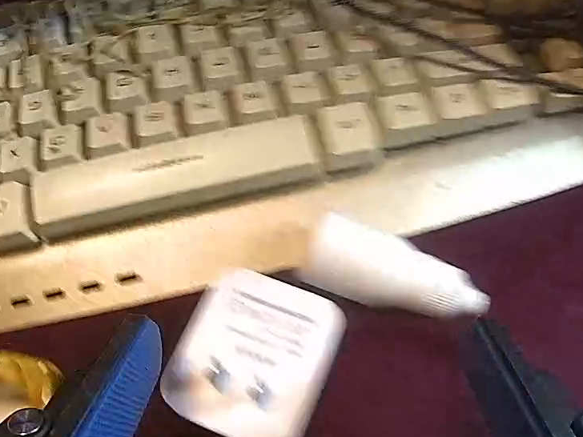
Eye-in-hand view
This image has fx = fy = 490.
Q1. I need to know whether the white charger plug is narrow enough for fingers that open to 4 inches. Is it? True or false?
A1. true

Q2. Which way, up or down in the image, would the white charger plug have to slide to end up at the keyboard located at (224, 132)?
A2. up

